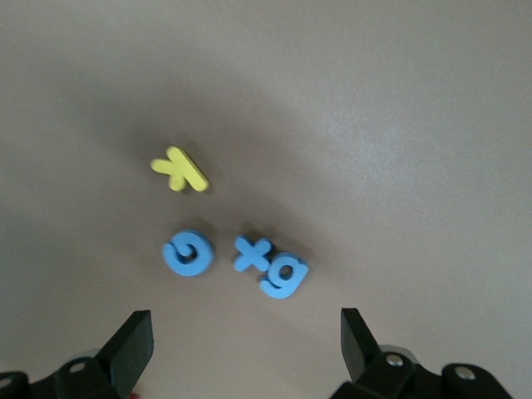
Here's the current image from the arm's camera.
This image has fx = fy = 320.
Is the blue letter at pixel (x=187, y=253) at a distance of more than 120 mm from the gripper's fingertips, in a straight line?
No.

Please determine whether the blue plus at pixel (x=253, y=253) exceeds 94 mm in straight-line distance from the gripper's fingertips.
No.

